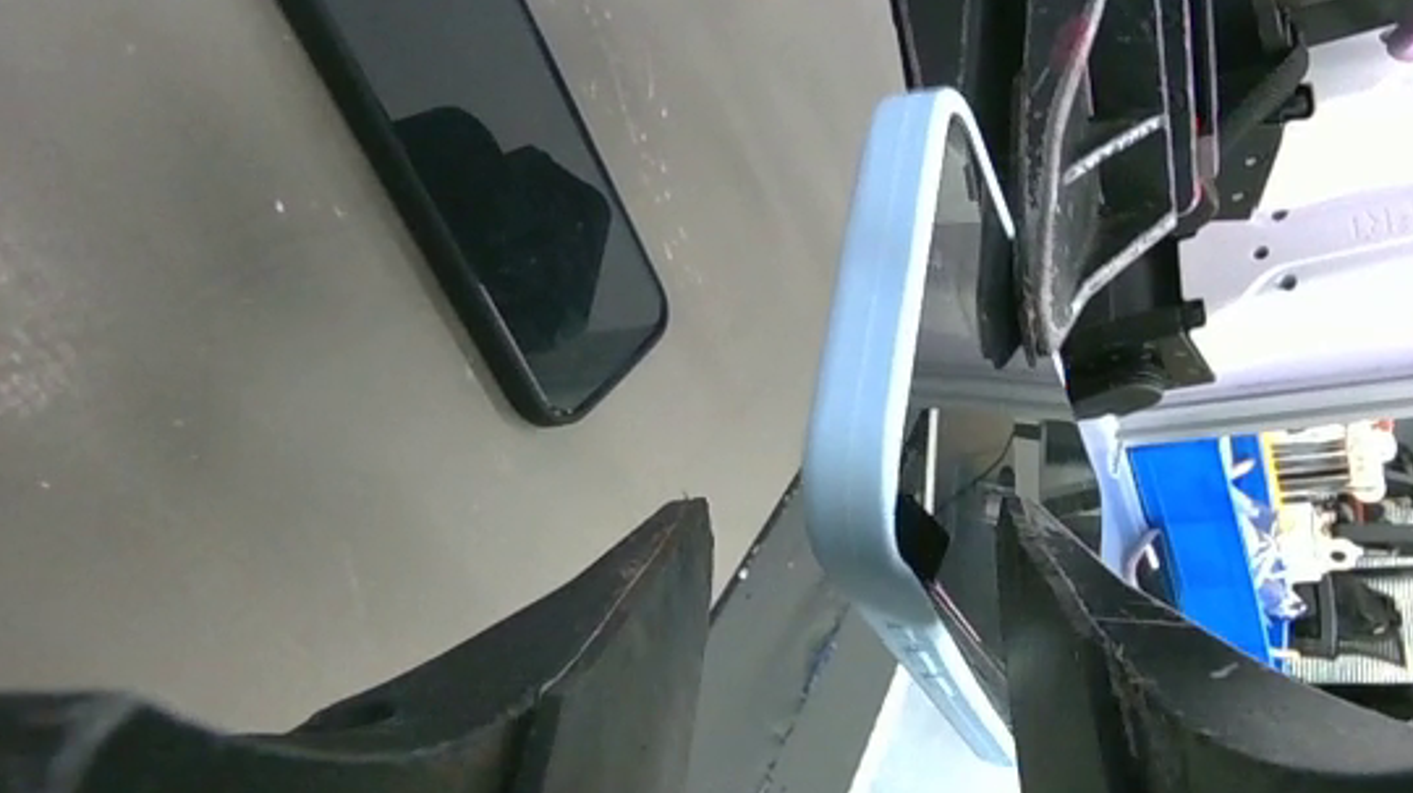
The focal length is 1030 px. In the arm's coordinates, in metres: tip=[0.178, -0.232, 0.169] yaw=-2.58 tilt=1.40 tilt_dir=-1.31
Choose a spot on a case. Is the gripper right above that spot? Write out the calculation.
Case: pixel (885, 417)
Where the gripper would land: (240, 604)
Gap right in the picture: about -0.018 m (as if seen from straight overhead; perspective puts the point's pixel right of the landing spot)
Gap up in the picture: about 0.008 m
Picture right, in the arm's axes = (cos(yaw), sin(yaw)) = (cos(-2.58), sin(-2.58)) = (-0.846, -0.533)
Picture up, in the arm's axes = (-sin(yaw), cos(yaw)) = (0.533, -0.846)
Move = gap right * picture right + gap up * picture up = -0.018 * (-0.846, -0.533) + 0.008 * (0.533, -0.846) = (0.019, 0.003) m
Target = tip + move = (0.178, -0.232) + (0.019, 0.003) = (0.197, -0.229) m
Distance to move = sqrt(0.019^2 + 0.003^2) = 0.019 m
Lined up (within 0.02 m)? 0.019 < 0.02, so yes
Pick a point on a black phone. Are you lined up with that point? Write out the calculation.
Black phone: pixel (467, 150)
Where the gripper would land: (240, 604)
Gap right in the picture: about 0.028 m
Gap up in the picture: about 0.129 m
Picture right, in the arm's axes = (cos(yaw), sin(yaw)) = (cos(-2.58), sin(-2.58)) = (-0.846, -0.533)
Picture up, in the arm's axes = (-sin(yaw), cos(yaw)) = (0.533, -0.846)
Move = gap right * picture right + gap up * picture up = 0.028 * (-0.846, -0.533) + 0.129 * (0.533, -0.846) = (0.045, -0.124) m
Target = tip + move = (0.178, -0.232) + (0.045, -0.124) = (0.223, -0.356) m
Distance to move = sqrt(0.045^2 + (-0.124)^2) = 0.132 m
Lined up (within 0.02 m)? 0.132 >= 0.02, so no
